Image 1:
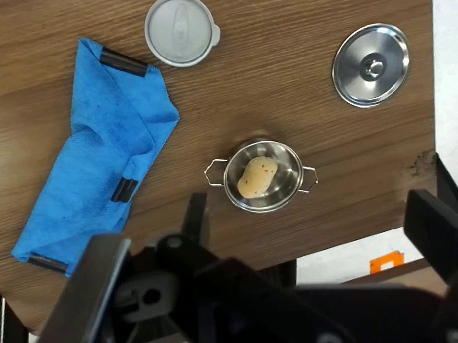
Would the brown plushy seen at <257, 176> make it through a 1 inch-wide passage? no
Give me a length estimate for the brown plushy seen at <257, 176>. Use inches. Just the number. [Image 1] 2.5
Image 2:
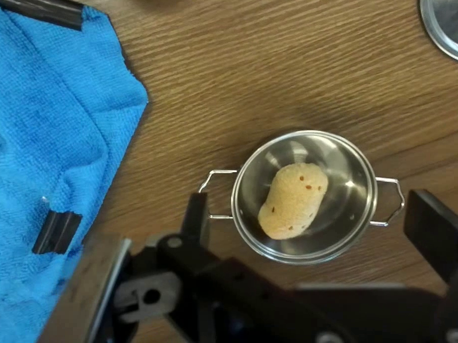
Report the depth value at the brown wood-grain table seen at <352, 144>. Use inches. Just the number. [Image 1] 19.2
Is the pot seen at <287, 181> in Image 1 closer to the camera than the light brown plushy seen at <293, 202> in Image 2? no
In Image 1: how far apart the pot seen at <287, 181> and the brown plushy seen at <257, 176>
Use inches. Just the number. 1.9
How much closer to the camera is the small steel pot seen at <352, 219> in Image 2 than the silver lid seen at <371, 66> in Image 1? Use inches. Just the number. 6.7
